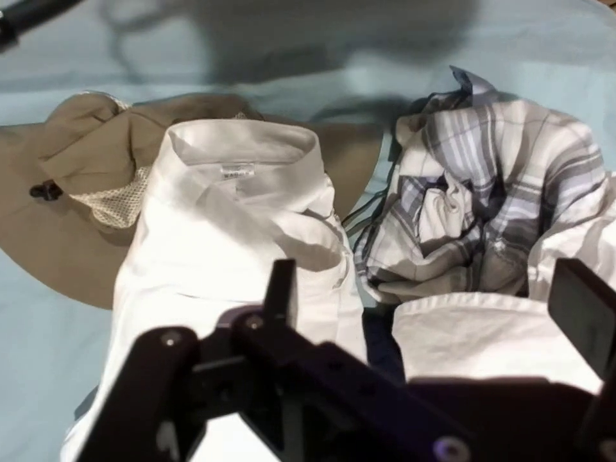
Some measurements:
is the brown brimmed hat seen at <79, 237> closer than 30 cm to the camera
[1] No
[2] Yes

1

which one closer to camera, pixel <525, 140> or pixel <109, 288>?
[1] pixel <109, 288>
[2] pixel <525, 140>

2

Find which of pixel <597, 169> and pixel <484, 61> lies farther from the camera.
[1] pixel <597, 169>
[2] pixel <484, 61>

2

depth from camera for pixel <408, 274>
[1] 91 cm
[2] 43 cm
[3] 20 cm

2

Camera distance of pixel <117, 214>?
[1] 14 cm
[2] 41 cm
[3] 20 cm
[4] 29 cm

2

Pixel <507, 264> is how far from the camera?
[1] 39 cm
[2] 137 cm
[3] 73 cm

1

